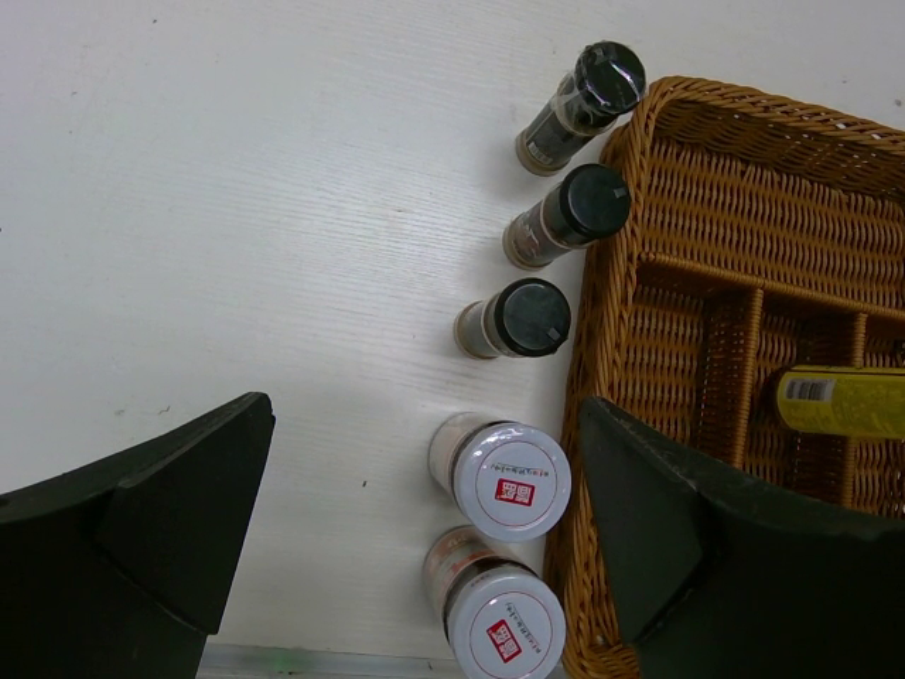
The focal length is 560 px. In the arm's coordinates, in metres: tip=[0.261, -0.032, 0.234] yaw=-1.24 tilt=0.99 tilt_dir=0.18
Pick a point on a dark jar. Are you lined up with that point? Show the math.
Dark jar: at (604, 88)
Spot straight below the gripper: (359, 399)
Gap right in the picture ≈ 0.118 m
Gap up in the picture ≈ 0.166 m
Picture right, in the arm's axes = (cos(yaw), sin(yaw)) = (cos(-1.24), sin(-1.24)) = (0.325, -0.946)
Picture up, in the arm's axes = (-sin(yaw), cos(yaw)) = (0.946, 0.325)
Move = gap right × picture right + gap up × picture up = 0.118 × (0.325, -0.946) + 0.166 × (0.946, 0.325) = (0.195, -0.058) m
New position = tip + move = (0.261, -0.032) + (0.195, -0.058) = (0.456, -0.090) m
Length of the move = √(0.195² + (-0.058)²) = 0.203 m
Lined up (within 0.02 m)? 0.203 ≥ 0.02, so no
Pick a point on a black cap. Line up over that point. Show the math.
Black cap: at (532, 317)
Spot straight below the gripper: (359, 399)
Gap right in the picture ≈ 0.078 m
Gap up in the picture ≈ 0.043 m
Picture right, in the arm's axes = (cos(yaw), sin(yaw)) = (cos(-1.24), sin(-1.24)) = (0.325, -0.946)
Picture up, in the arm's axes = (-sin(yaw), cos(yaw)) = (0.946, 0.325)
Move = gap right × picture right + gap up × picture up = 0.078 × (0.325, -0.946) + 0.043 × (0.946, 0.325) = (0.066, -0.060) m
New position = tip + move = (0.261, -0.032) + (0.066, -0.060) = (0.327, -0.092) m
Length of the move = √(0.066² + (-0.060)²) = 0.089 m
Lined up to begin with (within 0.02 m)? 0.089 ≥ 0.02, so no
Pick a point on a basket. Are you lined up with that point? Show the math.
Basket: at (752, 262)
Spot straight below the gripper: (359, 399)
Gap right in the picture ≈ 0.296 m
Gap up in the picture ≈ 0.105 m
Picture right, in the arm's axes = (cos(yaw), sin(yaw)) = (cos(-1.24), sin(-1.24)) = (0.325, -0.946)
Picture up, in the arm's axes = (-sin(yaw), cos(yaw)) = (0.946, 0.325)
Move = gap right × picture right + gap up × picture up = 0.296 × (0.325, -0.946) + 0.105 × (0.946, 0.325) = (0.196, -0.246) m
New position = tip + move = (0.261, -0.032) + (0.196, -0.246) = (0.457, -0.278) m
Length of the move = √(0.196² + (-0.246)²) = 0.315 m
Lined up (within 0.02 m)? 0.315 ≥ 0.02, so no
